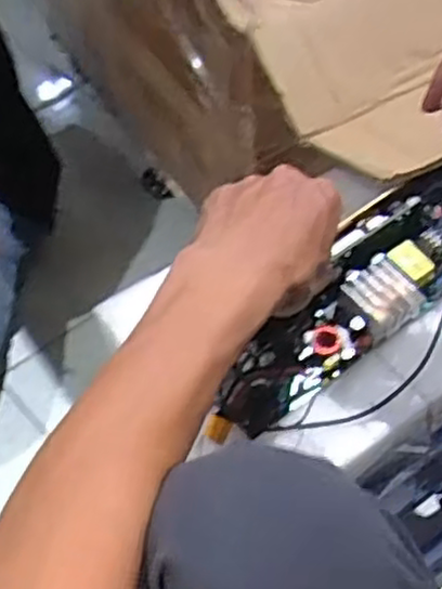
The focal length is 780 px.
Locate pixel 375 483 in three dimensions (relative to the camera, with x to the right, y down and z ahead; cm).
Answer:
(10.7, 13.0, 52.1)

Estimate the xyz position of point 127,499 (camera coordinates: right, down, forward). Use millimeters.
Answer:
(-34, 75, 276)

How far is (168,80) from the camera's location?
0.792 metres

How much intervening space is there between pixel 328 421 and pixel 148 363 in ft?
0.645

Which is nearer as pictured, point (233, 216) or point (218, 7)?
point (233, 216)

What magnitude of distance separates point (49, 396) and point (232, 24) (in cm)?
46.1

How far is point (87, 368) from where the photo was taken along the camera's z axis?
91.8cm

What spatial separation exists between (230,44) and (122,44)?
24.7cm

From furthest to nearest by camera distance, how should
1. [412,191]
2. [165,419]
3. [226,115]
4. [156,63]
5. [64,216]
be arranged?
[64,216], [156,63], [226,115], [412,191], [165,419]

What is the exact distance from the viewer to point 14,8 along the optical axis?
142.6cm

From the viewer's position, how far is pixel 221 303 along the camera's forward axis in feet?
1.194

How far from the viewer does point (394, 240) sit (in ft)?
1.775

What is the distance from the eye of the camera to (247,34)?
630mm

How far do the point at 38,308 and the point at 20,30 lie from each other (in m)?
0.632

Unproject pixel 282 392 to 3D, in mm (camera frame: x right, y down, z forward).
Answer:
(41, 66, 514)

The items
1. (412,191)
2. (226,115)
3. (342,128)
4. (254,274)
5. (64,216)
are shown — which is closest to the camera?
(254,274)

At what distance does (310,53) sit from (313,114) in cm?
5.7

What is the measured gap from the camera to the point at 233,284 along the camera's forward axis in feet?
1.227

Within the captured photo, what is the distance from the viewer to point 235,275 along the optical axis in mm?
379

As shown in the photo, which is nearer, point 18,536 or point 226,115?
point 18,536

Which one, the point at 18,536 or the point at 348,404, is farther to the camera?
the point at 348,404

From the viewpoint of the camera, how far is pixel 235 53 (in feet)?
2.146

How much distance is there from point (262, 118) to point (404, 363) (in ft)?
0.927
